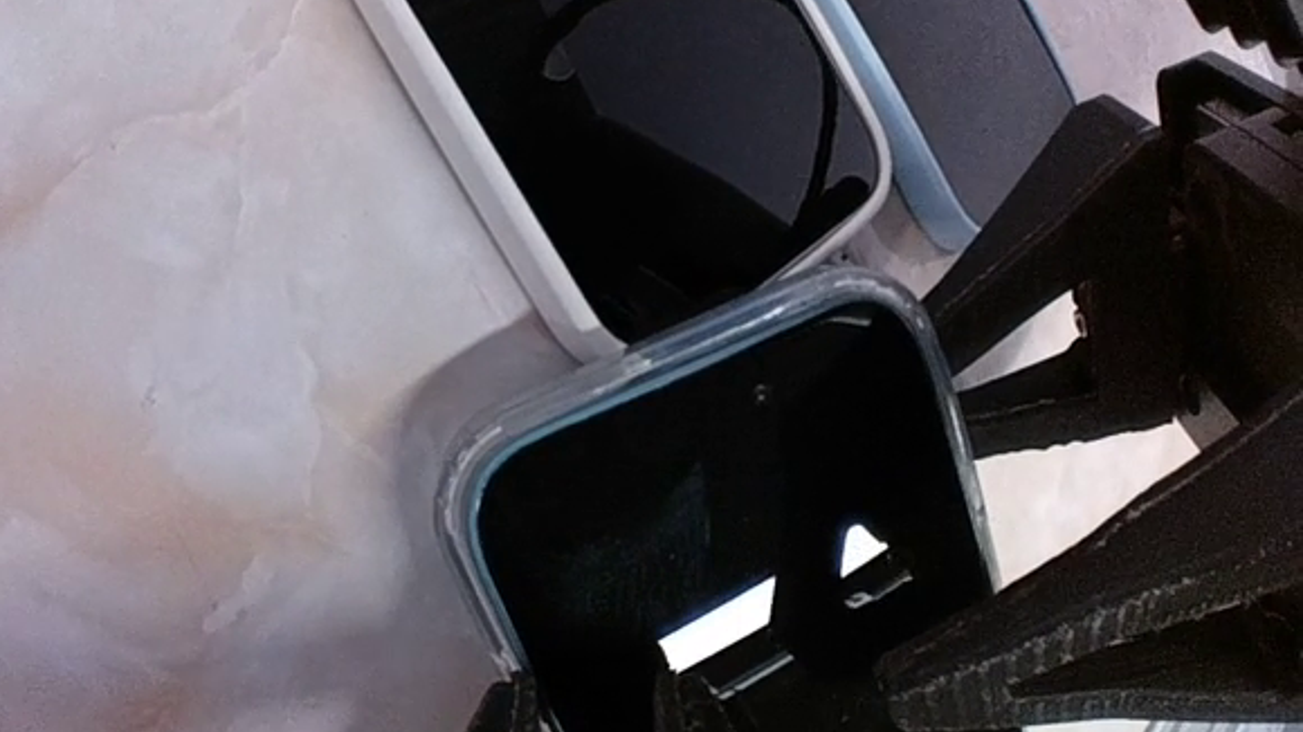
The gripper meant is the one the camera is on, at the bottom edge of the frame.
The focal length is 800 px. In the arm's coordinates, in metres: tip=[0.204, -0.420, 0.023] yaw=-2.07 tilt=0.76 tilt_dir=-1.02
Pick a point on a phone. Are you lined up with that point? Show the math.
Phone: pixel (735, 506)
Where the gripper would land if lowered vertically: (580, 700)
Error right in the picture ≈ 0.020 m
Error up in the picture ≈ 0.026 m
Picture right, in the arm's axes = (cos(yaw), sin(yaw)) = (cos(-2.07), sin(-2.07)) = (-0.479, -0.878)
Picture up, in the arm's axes = (-sin(yaw), cos(yaw)) = (0.878, -0.479)
Move = error right × picture right + error up × picture up = 0.020 × (-0.479, -0.878) + 0.026 × (0.878, -0.479) = (0.013, -0.030) m
Target = tip + move = (0.204, -0.420) + (0.013, -0.030) = (0.217, -0.450) m
Length of the move = √(0.013² + (-0.030)²) = 0.033 m
Lined up (within 0.02 m)? 0.033 ≥ 0.02, so no
